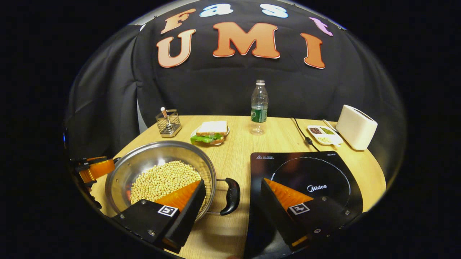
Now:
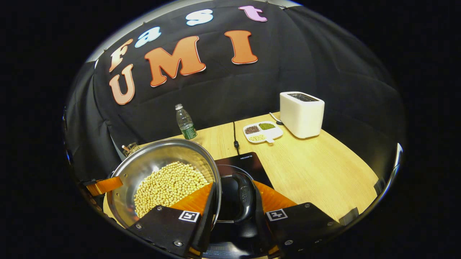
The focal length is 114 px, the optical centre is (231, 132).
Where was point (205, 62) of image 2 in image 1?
[280, 51]
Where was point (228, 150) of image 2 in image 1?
[299, 145]
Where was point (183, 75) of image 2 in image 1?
[254, 55]
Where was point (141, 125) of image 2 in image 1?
[181, 96]
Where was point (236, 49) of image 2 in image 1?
[309, 51]
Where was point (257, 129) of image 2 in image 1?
[319, 131]
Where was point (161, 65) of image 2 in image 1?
[232, 39]
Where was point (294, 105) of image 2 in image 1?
[359, 119]
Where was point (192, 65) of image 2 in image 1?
[267, 49]
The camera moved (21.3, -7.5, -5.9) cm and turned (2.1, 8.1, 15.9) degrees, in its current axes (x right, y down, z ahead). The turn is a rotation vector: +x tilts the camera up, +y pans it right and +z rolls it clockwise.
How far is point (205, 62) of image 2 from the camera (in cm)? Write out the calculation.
In image 1: (280, 51)
Lens distortion: too large to triangulate
Estimated depth ≈ 52.9 cm
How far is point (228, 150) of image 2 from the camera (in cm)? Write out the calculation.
In image 1: (299, 145)
Lens distortion: too large to triangulate
Estimated depth ≈ 44.4 cm
